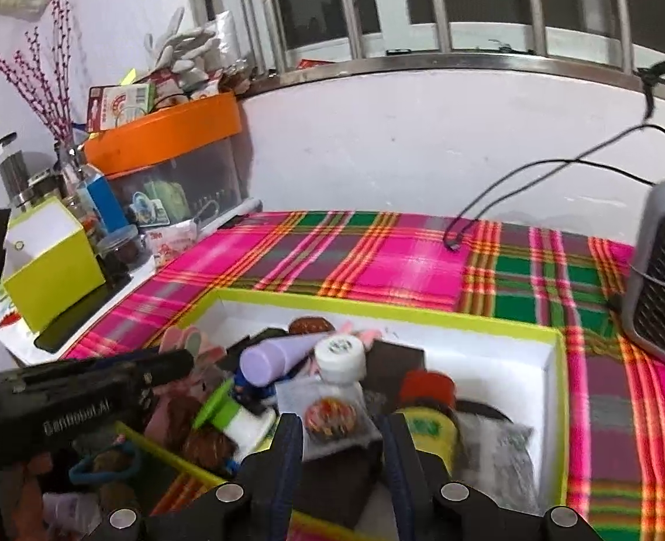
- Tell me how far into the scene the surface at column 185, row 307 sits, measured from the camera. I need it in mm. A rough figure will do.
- 365 mm
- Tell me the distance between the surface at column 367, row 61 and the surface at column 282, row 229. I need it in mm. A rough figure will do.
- 299 mm
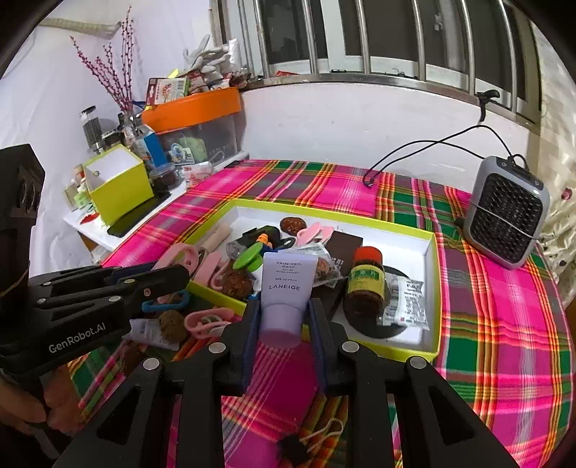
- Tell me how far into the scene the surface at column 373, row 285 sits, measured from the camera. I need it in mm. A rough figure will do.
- 156 mm
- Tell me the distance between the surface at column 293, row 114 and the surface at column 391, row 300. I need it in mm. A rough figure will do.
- 566 mm
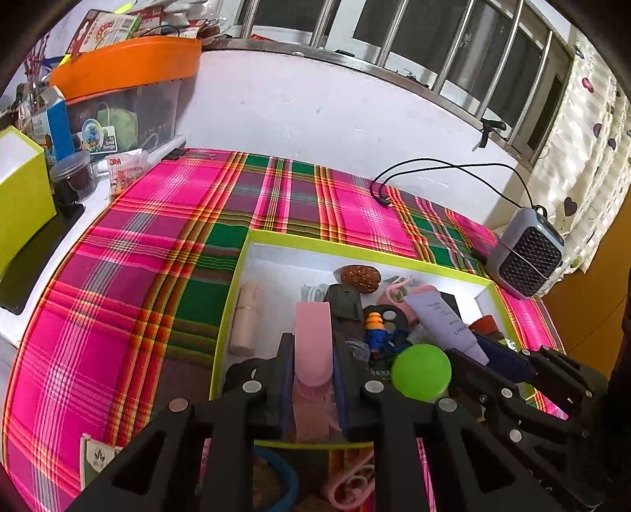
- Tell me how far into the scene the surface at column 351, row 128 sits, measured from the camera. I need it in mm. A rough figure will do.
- 438 mm
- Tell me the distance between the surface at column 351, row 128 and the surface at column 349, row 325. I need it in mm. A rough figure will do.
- 454 mm
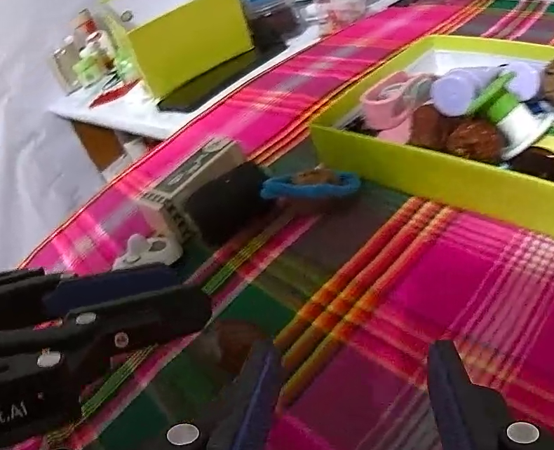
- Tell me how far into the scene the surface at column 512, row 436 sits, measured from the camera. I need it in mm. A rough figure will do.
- 67 mm
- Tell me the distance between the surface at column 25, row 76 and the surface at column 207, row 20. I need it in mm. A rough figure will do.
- 671 mm
